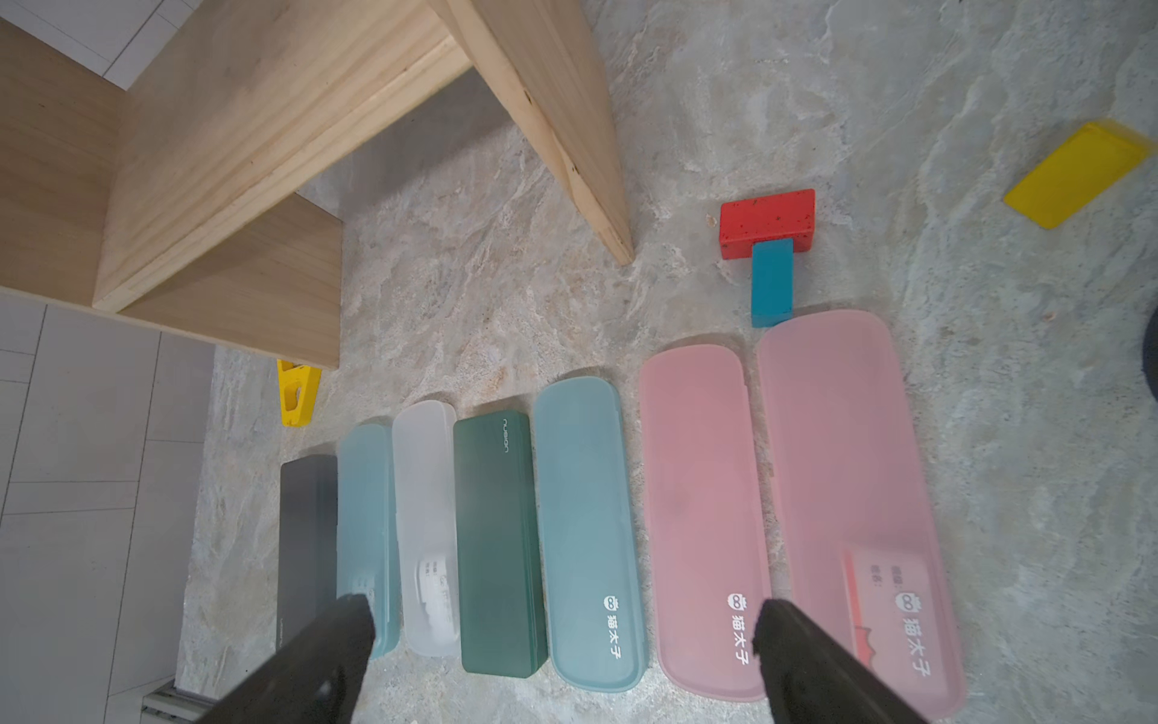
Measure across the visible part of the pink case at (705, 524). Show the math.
Physical span ≈ 8.0 cm
Opposite edges: (648, 530), (762, 519)
Span in the image = √((762 - 648)² + (530 - 519)²) = 115 px
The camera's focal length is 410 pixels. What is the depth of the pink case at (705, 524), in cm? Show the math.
Distance = focal length × physical span / span in the image = 410 × 8.0 / 115 = 28.5 cm
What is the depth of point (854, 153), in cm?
28.6
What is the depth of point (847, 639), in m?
0.242
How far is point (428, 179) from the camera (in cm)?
49.1
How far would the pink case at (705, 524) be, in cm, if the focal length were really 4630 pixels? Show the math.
Distance = focal length × physical span / span in the image = 4630 × 8.0 / 115 = 322.1 cm
